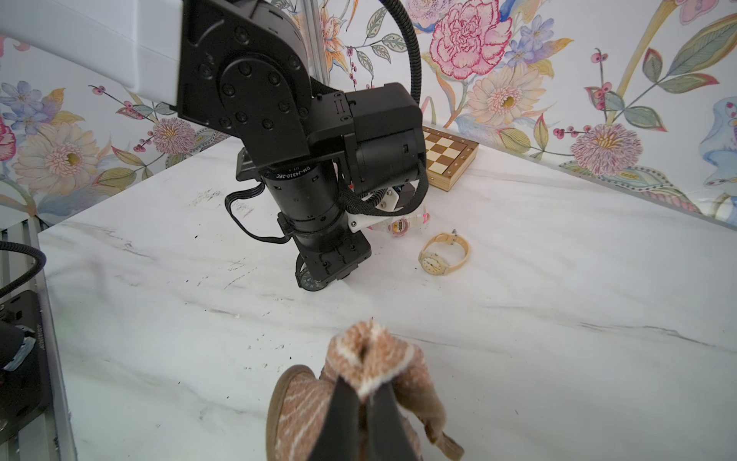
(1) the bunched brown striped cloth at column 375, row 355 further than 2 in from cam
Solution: Yes
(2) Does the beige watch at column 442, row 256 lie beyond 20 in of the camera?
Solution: No
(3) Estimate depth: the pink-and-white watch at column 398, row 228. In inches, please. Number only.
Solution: 15.4
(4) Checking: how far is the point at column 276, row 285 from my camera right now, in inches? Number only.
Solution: 14.0
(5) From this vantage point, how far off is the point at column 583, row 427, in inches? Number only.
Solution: 9.3
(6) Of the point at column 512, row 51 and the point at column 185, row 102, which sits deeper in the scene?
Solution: point at column 512, row 51
